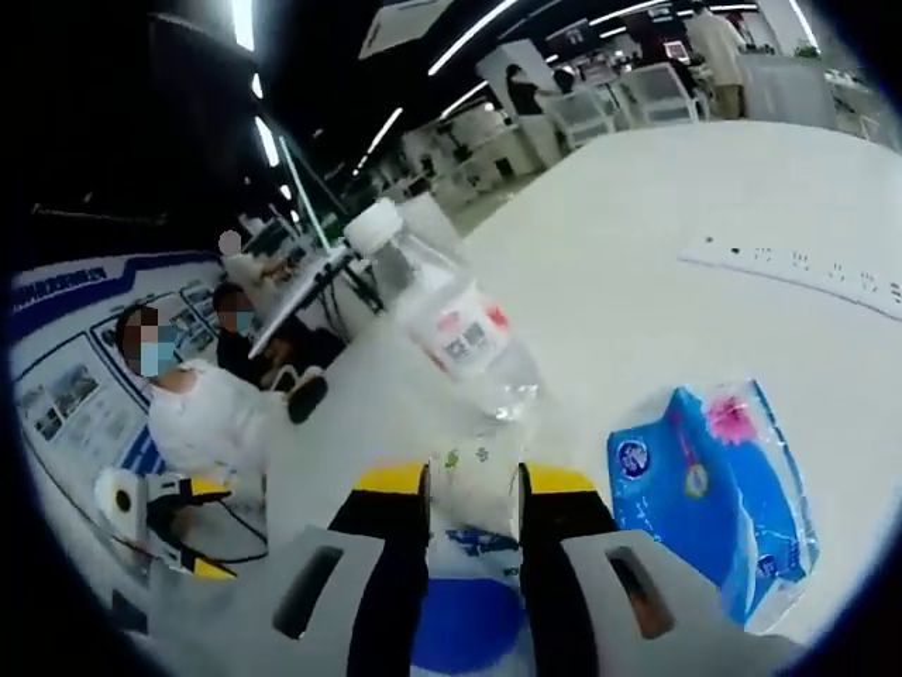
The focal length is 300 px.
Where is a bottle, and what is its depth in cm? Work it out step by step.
Pixel: (430, 292)
Edge pixels: (412, 339), (477, 287)
Apparent span = √((477 − 412)² + (339 − 287)²) = 83 px
Physical span ≈ 4.7 cm
Depth = focal length × physical span / apparent span = 300 × 4.7 / 83 = 17.0 cm
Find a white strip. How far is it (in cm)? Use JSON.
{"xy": [468, 95], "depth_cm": 369.0}
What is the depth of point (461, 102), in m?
3.759
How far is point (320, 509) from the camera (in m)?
0.259
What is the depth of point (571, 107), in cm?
200.3
